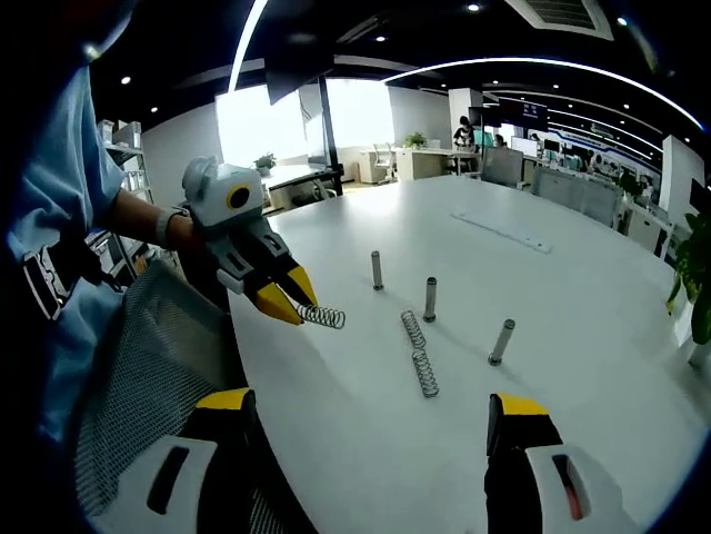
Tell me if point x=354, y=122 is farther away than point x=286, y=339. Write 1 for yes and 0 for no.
1
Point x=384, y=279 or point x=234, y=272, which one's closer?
Point x=234, y=272 is closer to the camera.
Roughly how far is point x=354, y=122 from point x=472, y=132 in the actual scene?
Roughly 221.5cm in a straight line.
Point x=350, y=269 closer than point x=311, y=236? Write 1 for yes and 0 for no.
1
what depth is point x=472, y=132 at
I'd say 307.0cm.
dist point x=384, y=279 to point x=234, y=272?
23.6cm or so.
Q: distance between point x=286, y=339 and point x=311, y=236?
That's roughly 33.1cm.
